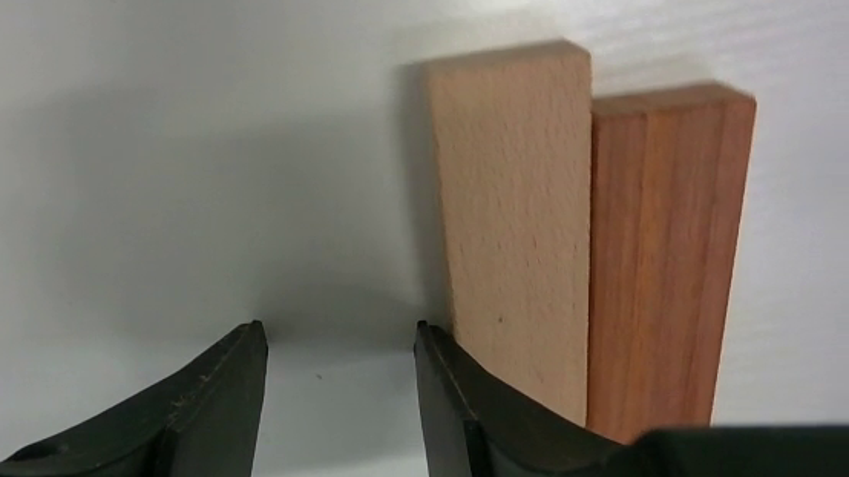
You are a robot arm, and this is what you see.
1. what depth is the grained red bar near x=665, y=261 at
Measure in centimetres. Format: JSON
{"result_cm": 12.3}
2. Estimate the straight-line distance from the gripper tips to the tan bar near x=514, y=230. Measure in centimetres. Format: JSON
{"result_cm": 5.3}
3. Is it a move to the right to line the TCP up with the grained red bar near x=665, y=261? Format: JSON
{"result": true}
